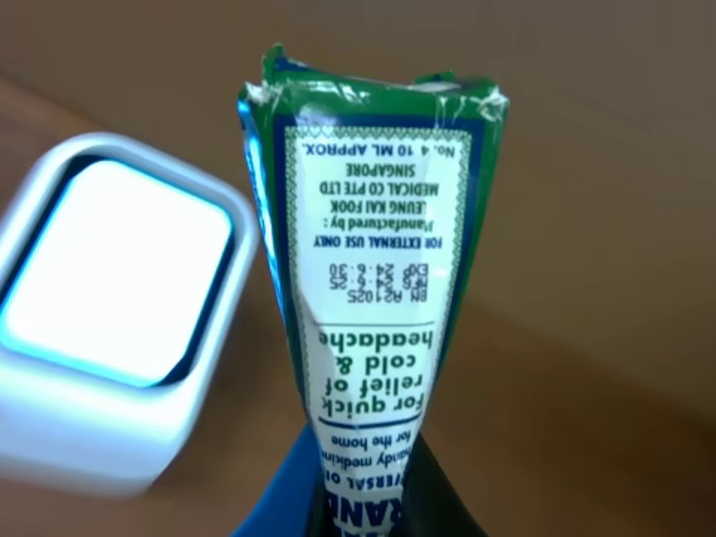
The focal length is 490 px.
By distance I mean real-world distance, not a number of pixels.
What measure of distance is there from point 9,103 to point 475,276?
328mm

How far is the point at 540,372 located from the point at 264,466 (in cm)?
27.8

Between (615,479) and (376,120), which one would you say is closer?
(376,120)

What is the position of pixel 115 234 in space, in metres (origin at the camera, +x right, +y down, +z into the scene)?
(-0.095, -0.013, 0.189)

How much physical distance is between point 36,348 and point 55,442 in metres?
0.04

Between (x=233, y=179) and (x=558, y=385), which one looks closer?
(x=233, y=179)

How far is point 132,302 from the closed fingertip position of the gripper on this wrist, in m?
0.13

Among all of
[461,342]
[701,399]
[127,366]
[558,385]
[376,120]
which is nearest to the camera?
[376,120]

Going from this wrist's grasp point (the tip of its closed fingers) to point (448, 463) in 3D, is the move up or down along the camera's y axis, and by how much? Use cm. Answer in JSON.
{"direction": "down", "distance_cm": 9.7}

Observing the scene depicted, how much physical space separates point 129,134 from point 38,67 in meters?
0.06

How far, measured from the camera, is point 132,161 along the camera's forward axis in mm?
202

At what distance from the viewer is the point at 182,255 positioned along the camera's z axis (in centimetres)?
20.1

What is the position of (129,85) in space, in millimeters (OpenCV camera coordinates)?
(-133, -106, 279)

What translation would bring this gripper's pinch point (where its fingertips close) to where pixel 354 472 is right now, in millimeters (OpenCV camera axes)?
(-1, -5, -25)

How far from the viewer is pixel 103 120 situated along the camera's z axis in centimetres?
30.0

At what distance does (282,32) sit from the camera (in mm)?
245

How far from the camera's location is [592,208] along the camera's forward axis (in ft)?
1.03

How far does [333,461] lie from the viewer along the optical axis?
0.07 meters

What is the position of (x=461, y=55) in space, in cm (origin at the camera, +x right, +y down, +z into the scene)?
(5.3, -10.8, 24.4)

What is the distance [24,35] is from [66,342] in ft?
0.63

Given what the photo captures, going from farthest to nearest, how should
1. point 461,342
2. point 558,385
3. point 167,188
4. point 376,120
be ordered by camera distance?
point 558,385 → point 461,342 → point 167,188 → point 376,120

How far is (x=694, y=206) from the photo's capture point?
30.2cm

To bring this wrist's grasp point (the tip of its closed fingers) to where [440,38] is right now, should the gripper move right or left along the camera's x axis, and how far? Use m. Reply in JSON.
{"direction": "right", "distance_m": 0.040}

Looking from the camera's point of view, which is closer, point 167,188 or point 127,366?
point 127,366

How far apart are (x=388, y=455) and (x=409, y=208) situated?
0.04m

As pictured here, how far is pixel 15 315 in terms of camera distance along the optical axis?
0.552 feet

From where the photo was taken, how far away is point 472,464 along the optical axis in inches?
13.31
